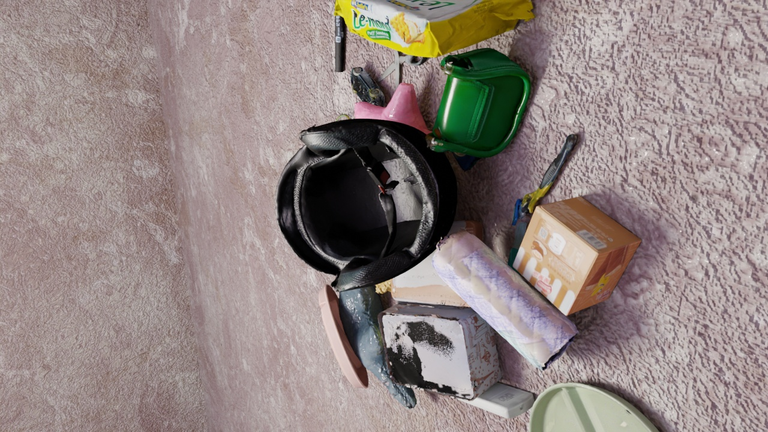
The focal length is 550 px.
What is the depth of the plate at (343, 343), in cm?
115.0
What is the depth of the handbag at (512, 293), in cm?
70.5
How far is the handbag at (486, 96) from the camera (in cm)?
70.5
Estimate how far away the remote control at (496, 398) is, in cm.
84.3
